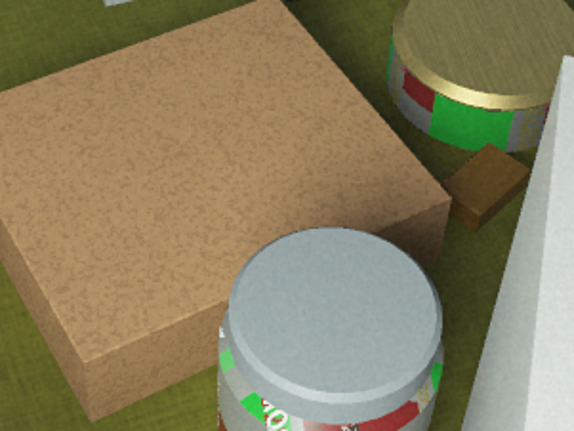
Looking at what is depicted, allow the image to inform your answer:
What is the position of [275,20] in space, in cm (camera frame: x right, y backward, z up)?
(-0.5, -55.3, 8.1)

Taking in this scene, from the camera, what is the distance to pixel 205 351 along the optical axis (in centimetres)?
47.9

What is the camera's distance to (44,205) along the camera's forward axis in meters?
0.484

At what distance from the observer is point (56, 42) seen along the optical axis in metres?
0.594

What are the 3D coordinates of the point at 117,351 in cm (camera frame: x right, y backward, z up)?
(-5.7, -44.9, -4.5)

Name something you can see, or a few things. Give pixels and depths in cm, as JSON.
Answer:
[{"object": "box", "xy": [176, 189], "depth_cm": 49.1}]

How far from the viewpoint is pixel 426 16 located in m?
0.564

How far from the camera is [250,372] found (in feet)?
1.238

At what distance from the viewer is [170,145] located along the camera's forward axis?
505 millimetres

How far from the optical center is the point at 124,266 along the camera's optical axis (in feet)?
1.536

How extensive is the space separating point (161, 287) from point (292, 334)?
96 millimetres

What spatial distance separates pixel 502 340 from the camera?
0.349 metres
